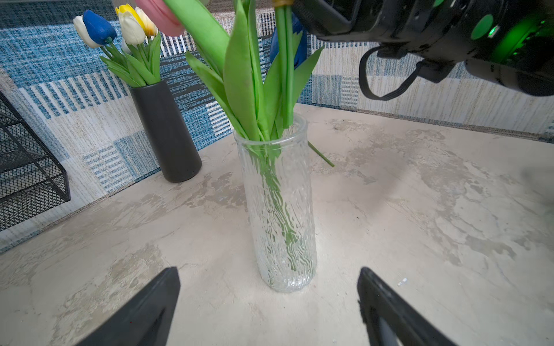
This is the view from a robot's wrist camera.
axial distance tip to the black vase at column 166, row 135:
13.8 inches.
the black vase at column 166, row 135 side-to-side offset:
8.4 inches left.
